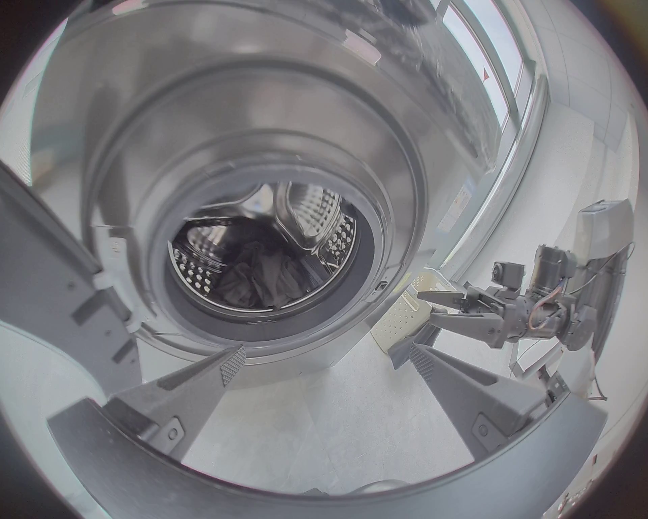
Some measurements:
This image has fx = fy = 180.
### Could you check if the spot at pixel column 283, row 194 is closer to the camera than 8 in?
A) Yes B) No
B)

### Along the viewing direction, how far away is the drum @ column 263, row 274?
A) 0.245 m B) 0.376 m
B)

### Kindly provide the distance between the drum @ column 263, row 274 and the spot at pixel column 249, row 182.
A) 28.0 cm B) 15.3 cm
A)

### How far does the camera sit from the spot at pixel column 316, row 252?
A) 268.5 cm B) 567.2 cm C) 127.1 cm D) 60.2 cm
D)

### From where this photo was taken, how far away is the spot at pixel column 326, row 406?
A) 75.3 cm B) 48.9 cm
B)

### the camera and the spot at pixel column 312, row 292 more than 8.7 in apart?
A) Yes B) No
A)

